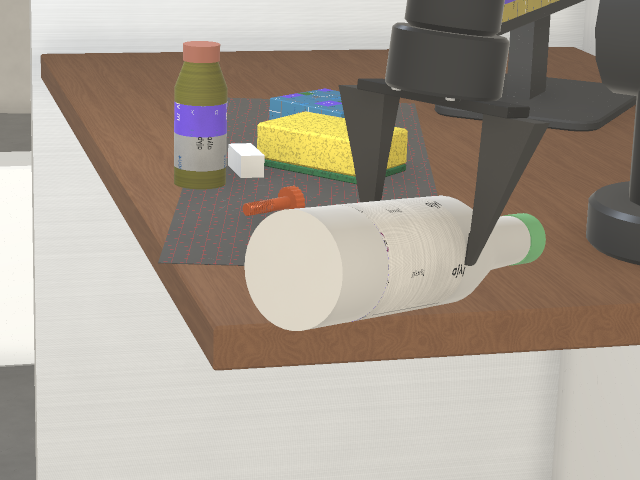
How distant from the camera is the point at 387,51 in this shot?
2099 millimetres

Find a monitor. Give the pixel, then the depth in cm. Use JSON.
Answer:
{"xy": [539, 90], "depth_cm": 180.7}

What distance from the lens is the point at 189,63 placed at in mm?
1399

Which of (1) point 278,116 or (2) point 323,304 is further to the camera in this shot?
(1) point 278,116

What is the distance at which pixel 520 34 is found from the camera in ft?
5.796

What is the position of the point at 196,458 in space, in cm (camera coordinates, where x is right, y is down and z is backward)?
(-15.5, 27.4, -219.5)

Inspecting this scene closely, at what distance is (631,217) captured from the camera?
1.240m

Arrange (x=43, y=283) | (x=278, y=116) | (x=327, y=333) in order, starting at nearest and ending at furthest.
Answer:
(x=327, y=333) < (x=278, y=116) < (x=43, y=283)

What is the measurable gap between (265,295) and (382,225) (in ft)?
0.227

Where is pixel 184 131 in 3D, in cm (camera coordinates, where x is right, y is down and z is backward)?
(-10.9, -8.7, -140.6)

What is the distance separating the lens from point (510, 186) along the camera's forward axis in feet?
3.001

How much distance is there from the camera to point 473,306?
3.739ft

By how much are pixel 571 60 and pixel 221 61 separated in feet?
1.374

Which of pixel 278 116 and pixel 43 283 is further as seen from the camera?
pixel 43 283

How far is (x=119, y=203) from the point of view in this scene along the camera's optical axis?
1452mm

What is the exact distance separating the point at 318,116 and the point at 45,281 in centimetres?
66.1

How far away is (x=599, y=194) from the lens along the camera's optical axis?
129.7 cm

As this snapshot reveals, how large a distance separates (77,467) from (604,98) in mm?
812

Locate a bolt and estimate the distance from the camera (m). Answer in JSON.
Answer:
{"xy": [283, 202], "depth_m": 1.327}
